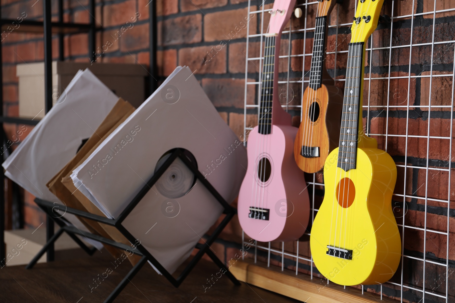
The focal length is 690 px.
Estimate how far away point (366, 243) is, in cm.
111.5
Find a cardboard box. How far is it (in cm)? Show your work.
Position in the image: (66, 72)
Edges: (18, 87), (148, 74)
Apparent size = sqrt((148 - 18)^2 + (87 - 74)^2) = 131 px
Physical size: about 31.4 cm
Depth = focal length * physical size / apparent size = 690 * 31.4 / 131 = 165.4 cm
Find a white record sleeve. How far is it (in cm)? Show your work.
Position in the image: (140, 161)
Edges: (142, 243), (197, 81)
Apparent size = sqrt((197 - 142)^2 + (243 - 81)^2) = 171 px
Physical size: about 30.7 cm
Depth = focal length * physical size / apparent size = 690 * 30.7 / 171 = 123.9 cm
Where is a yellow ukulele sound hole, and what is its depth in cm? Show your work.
Position in the image: (345, 192)
Edges: (345, 208), (346, 177)
Apparent size = sqrt((346 - 345)^2 + (208 - 177)^2) = 31 px
Physical size: about 5.0 cm
Depth = focal length * physical size / apparent size = 690 * 5.0 / 31 = 111.3 cm
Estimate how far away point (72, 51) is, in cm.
208.6
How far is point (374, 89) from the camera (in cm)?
120.5
